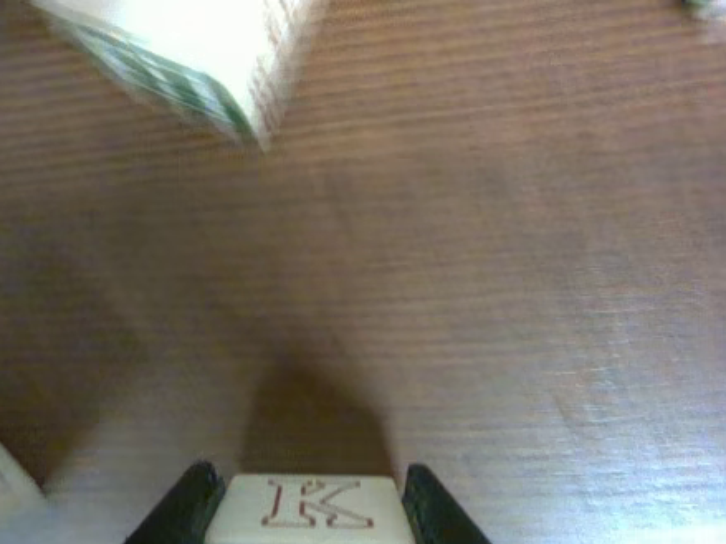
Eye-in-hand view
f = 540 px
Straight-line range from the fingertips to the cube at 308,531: 0.7 inches.
